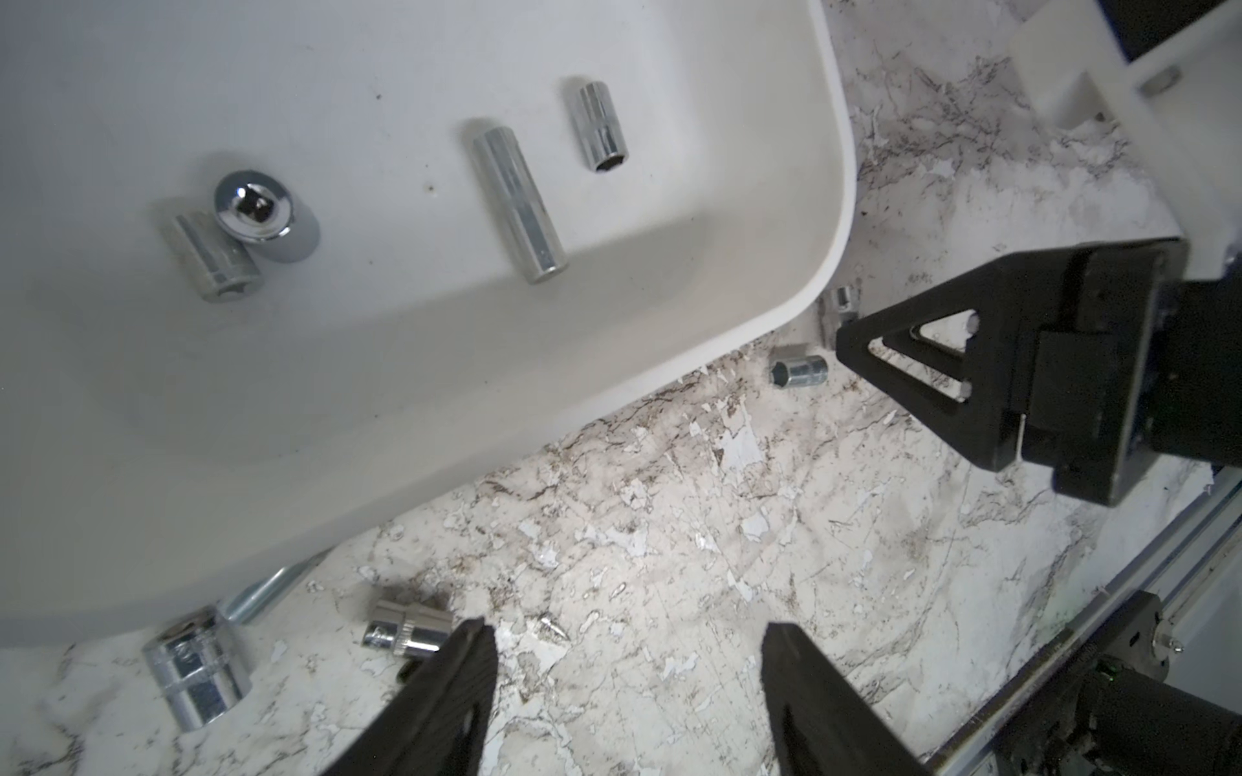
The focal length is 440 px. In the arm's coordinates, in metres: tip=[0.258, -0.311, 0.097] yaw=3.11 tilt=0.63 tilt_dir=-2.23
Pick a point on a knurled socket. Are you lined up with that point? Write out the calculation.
Knurled socket: at (411, 634)
Spot straight below the gripper: (541, 534)
Gap right in the image ≈ -0.046 m
Gap up in the image ≈ -0.022 m
Image right, in the arm's axes = (cos(yaw), sin(yaw)) = (cos(3.11), sin(3.11)) = (-1.000, 0.032)
Image up, in the arm's axes = (-sin(yaw), cos(yaw)) = (-0.032, -1.000)
Move = gap right × image right + gap up × image up = -0.046 × (-1.000, 0.032) + (-0.022) × (-0.032, -1.000) = (0.047, 0.021) m
Goal = tip + move = (0.258, -0.311) + (0.047, 0.021) = (0.305, -0.290) m
Length of the move = √(0.047² + 0.021²) = 0.051 m
Lined up (within 0.02 m)? 0.051 ≥ 0.02, so no
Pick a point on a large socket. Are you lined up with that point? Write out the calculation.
Large socket: at (195, 661)
Spot straight below the gripper: (541, 534)
Gap right in the image ≈ -0.102 m
Gap up in the image ≈ -0.019 m
Image right, in the arm's axes = (cos(yaw), sin(yaw)) = (cos(3.11), sin(3.11)) = (-1.000, 0.032)
Image up, in the arm's axes = (-sin(yaw), cos(yaw)) = (-0.032, -1.000)
Move = gap right × image right + gap up × image up = -0.102 × (-1.000, 0.032) + (-0.019) × (-0.032, -1.000) = (0.103, 0.016) m
Goal = tip + move = (0.258, -0.311) + (0.103, 0.016) = (0.361, -0.295) m
Length of the move = √(0.103² + 0.016²) = 0.104 m
Lined up (within 0.02 m)? 0.104 ≥ 0.02, so no
